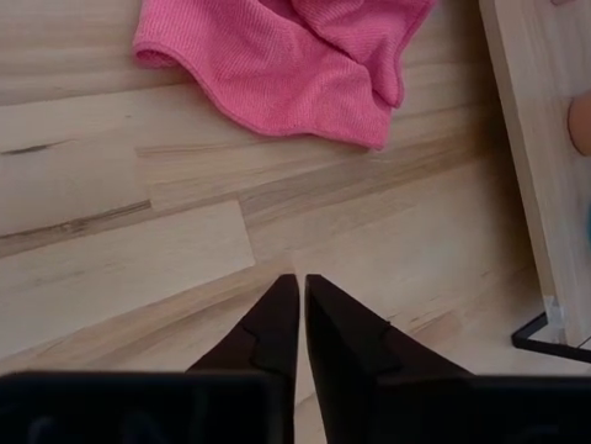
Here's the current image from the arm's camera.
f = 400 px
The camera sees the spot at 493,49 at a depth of 33 centimeters.
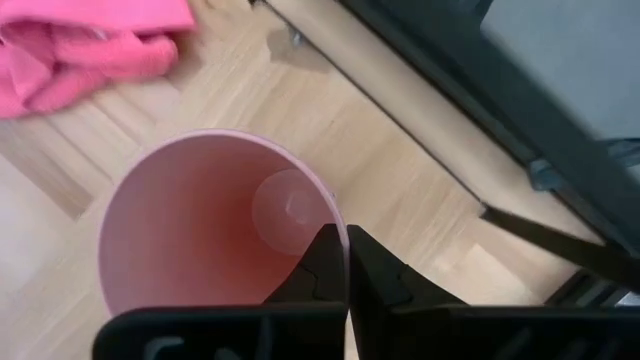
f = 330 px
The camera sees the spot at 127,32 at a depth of 22 centimeters.
